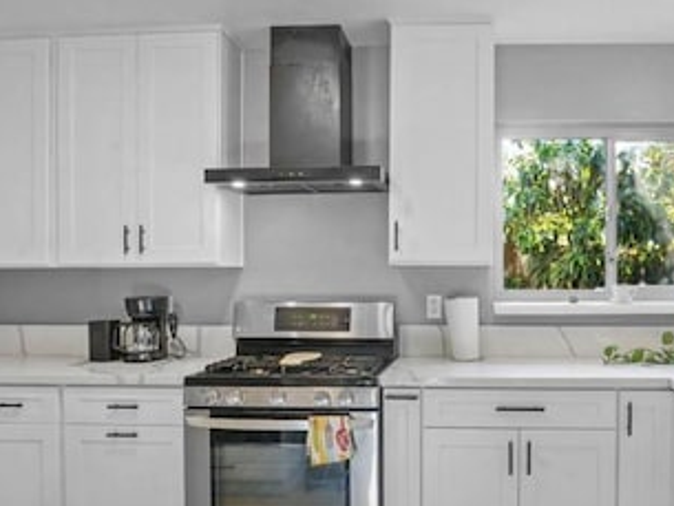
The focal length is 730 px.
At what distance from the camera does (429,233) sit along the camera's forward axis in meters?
3.21

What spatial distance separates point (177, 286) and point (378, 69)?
1.44 meters

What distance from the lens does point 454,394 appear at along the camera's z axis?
2.79m

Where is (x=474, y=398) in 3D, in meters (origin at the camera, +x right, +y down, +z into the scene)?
(0.54, 0.57, 2.78)

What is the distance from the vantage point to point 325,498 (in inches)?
110

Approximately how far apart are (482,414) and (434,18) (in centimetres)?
171

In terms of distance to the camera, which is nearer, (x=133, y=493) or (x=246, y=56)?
(x=133, y=493)

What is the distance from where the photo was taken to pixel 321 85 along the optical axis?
10.9ft

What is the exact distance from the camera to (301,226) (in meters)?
3.61

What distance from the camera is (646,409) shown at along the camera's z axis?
8.68ft

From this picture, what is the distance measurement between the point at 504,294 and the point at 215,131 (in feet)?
5.04

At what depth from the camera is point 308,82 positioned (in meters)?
3.33

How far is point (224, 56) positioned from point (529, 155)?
1.50 meters

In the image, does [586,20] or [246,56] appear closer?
[586,20]

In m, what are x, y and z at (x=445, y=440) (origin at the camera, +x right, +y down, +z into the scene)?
(0.43, 0.74, 2.79)

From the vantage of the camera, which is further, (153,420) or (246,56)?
(246,56)

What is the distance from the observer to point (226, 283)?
3699 millimetres

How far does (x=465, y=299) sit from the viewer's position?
3.24 meters

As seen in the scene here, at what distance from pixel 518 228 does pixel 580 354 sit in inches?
26.9

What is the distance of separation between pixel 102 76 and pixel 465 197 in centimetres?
173

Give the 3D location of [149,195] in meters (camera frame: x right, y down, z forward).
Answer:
(-0.82, -0.25, 3.49)
